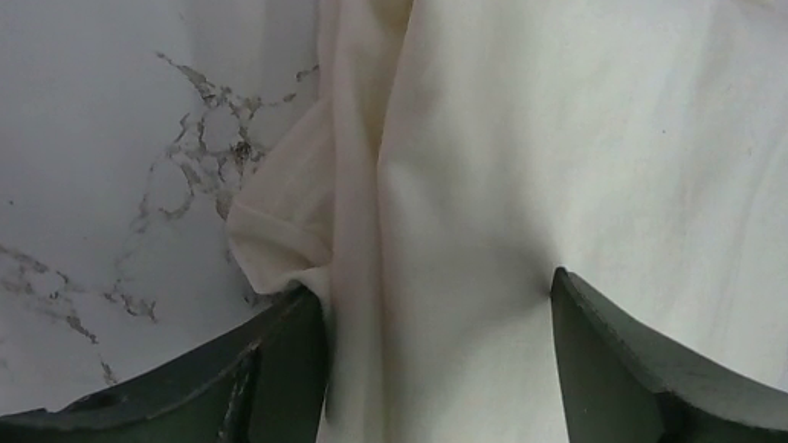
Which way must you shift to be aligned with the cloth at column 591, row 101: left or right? Right.
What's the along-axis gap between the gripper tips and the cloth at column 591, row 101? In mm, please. Around 39 millimetres.
